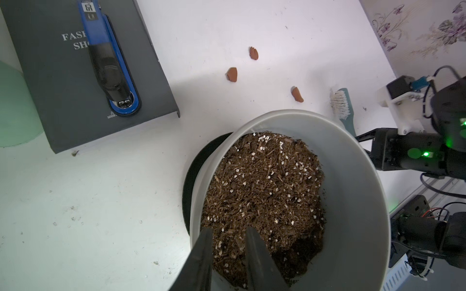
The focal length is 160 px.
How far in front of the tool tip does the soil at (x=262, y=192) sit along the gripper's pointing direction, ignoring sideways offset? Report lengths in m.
0.090
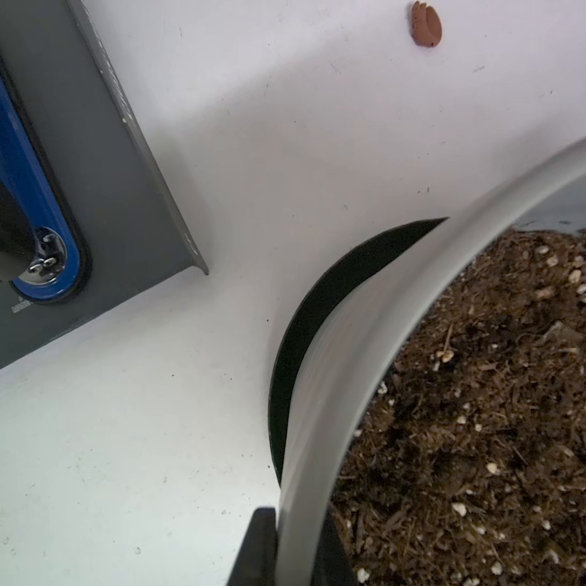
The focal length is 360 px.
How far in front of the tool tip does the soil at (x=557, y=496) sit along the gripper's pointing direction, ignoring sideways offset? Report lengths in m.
0.026
